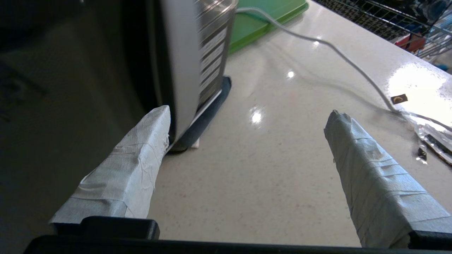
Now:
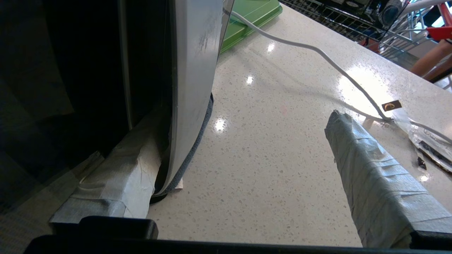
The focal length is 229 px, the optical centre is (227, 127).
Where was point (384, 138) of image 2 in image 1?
[389, 129]
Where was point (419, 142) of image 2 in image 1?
[425, 135]
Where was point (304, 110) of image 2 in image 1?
[312, 98]
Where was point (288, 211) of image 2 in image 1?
[279, 173]
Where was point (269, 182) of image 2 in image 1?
[267, 150]
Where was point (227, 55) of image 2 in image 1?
[249, 48]
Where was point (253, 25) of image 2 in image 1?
[274, 22]
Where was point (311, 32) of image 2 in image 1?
[336, 27]
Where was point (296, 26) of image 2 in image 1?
[320, 22]
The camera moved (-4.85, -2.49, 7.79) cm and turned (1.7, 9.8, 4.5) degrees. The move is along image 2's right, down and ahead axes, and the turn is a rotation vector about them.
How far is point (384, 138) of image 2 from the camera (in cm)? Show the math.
In image 1: (389, 129)
Lens distortion: small
Corrected for the turn = (389, 129) rotated by (-1.7, -9.8, -4.5) degrees = (336, 125)
Disparity in x = 336 - 384 = -48 px
Pixels from centre = 336 - 227 = 109 px
Depth = (focal length × move right - pixels from centre × move ahead) / disparity = (229 × (-4.85) - 109 × 7.79) / (-48) = (-1110.65 - 849.11) / (-48) = -1959.76 / (-48) = 40.8 cm
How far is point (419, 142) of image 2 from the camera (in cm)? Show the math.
In image 1: (425, 135)
Lens distortion: small
Corrected for the turn = (425, 135) rotated by (-1.7, -9.8, -4.5) degrees = (365, 128)
Disparity in x = 365 - 419 = -54 px
Pixels from centre = 365 - 227 = 138 px
Depth = (focal length × move right - pixels from centre × move ahead) / disparity = (229 × (-4.85) - 138 × 7.79) / (-54) = (-1110.65 - 1075.02) / (-54) = -2185.67 / (-54) = 40.5 cm
